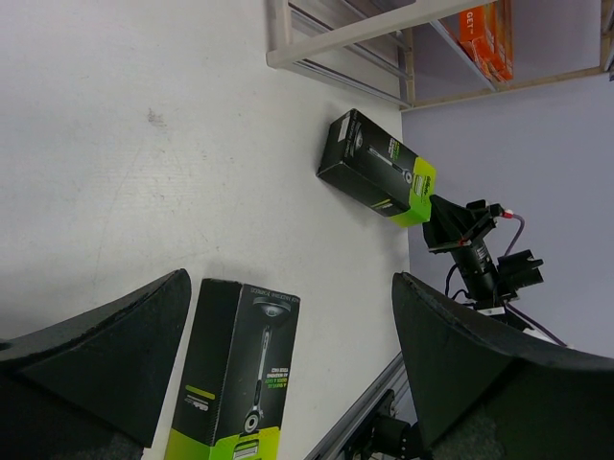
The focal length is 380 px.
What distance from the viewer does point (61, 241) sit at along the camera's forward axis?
0.264m

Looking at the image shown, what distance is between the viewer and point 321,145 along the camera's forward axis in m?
0.551

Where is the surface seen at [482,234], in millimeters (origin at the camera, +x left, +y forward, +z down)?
(-287, 609, 0)

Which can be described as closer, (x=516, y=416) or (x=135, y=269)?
(x=516, y=416)

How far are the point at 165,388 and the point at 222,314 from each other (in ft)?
0.718

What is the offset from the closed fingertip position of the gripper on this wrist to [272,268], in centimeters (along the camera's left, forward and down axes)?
(3.4, 30.9, 2.5)

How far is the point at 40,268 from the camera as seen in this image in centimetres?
25.3

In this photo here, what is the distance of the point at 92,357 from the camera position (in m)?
0.081

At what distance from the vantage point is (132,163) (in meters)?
0.308

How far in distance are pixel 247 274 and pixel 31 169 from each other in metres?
0.228

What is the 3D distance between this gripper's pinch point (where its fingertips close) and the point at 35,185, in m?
0.209

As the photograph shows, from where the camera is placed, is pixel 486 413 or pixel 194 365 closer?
pixel 486 413

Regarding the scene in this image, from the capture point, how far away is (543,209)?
2.474 ft

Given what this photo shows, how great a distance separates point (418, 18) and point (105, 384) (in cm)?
38.5

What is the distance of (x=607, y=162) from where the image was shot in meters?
0.686

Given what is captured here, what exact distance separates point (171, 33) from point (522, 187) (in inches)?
28.25

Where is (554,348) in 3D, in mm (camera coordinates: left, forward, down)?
(-51, 77, 23)

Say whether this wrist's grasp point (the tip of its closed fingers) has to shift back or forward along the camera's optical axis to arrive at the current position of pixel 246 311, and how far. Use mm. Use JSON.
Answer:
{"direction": "forward", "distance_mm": 193}

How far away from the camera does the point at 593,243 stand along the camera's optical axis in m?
0.717

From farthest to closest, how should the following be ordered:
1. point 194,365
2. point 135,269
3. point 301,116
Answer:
point 301,116 → point 194,365 → point 135,269

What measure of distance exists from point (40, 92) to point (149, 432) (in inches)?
9.80

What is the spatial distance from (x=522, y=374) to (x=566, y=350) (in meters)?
0.022

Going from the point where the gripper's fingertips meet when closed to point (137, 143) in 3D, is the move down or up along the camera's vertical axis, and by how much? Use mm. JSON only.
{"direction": "up", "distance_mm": 93}

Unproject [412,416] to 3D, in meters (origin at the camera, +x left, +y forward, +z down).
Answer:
(-0.251, 0.878, 0.427)

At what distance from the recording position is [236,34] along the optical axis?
0.406 m

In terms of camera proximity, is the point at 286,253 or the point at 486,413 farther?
the point at 286,253

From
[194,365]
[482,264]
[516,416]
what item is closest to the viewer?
[516,416]
